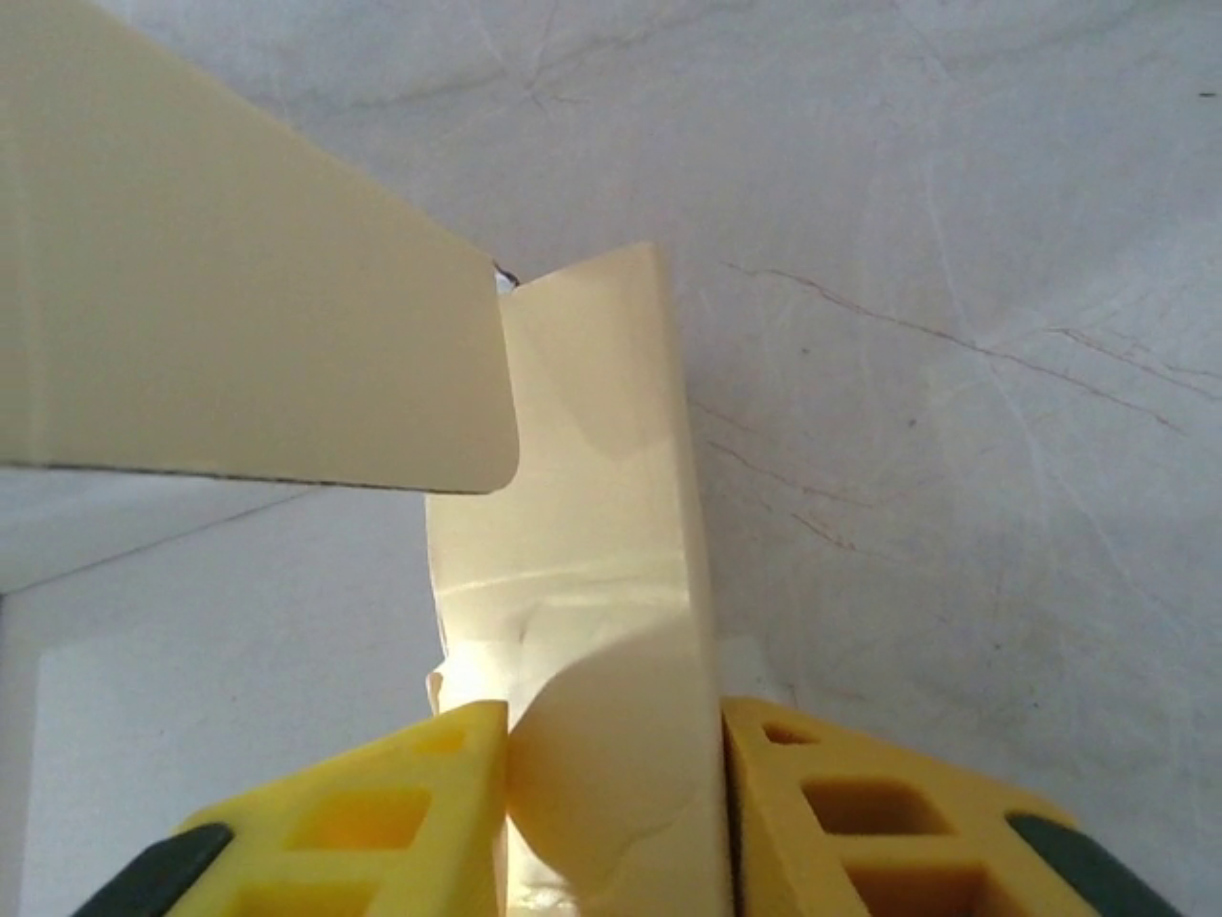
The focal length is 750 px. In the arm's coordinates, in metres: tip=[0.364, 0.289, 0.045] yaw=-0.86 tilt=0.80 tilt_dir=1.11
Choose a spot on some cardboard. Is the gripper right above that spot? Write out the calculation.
Cardboard: at (569, 577)
Where the gripper would land: (614, 744)
Gap right in the picture ≈ -0.001 m
Gap up in the picture ≈ 0.020 m
Picture right, in the arm's axes = (cos(yaw), sin(yaw)) = (cos(-0.86), sin(-0.86)) = (0.652, -0.758)
Picture up, in the arm's axes = (-sin(yaw), cos(yaw)) = (0.758, 0.652)
Move = gap right · picture right + gap up · picture up = -0.001 · (0.652, -0.758) + 0.020 · (0.758, 0.652) = (0.015, 0.014) m
New position = tip + move = (0.364, 0.289) + (0.015, 0.014) = (0.379, 0.303) m
Length of the move = √(0.015² + 0.014²) = 0.021 m
Lined up (within 0.02 m)? 0.021 ≥ 0.02, so no
